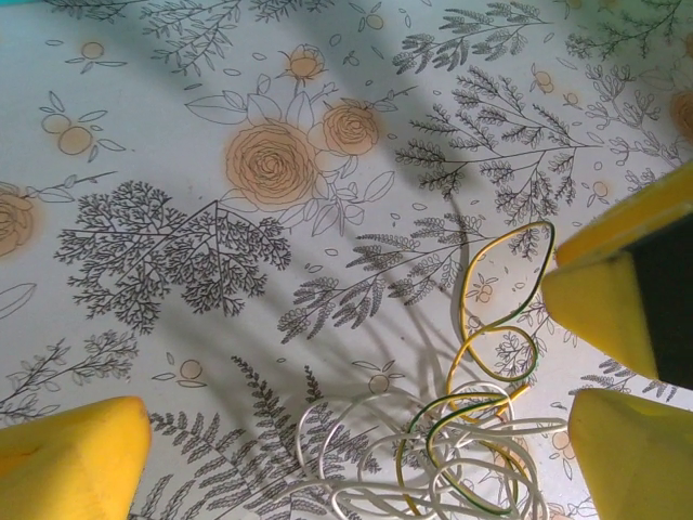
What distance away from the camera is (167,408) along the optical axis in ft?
0.50

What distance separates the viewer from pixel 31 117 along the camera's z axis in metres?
0.17

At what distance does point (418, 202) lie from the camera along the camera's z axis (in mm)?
196

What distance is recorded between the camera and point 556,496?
178mm

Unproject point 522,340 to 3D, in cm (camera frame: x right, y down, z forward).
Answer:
(7.9, 3.7, 19.2)

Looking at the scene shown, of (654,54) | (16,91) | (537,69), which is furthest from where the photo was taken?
(654,54)

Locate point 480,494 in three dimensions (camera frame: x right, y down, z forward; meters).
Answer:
(0.053, 0.096, 0.171)

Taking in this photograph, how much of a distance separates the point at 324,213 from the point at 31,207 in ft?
0.37

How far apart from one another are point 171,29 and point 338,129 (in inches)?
3.41

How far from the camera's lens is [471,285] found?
193mm

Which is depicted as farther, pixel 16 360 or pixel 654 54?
pixel 654 54

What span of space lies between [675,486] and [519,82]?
0.21m

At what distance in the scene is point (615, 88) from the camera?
246 millimetres

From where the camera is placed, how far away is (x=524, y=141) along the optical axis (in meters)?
0.22

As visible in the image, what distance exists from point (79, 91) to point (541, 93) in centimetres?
22.6

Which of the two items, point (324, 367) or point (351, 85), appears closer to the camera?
point (324, 367)

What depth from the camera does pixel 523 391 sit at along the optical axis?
0.19 meters

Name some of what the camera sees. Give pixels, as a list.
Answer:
- cables (466, 405)
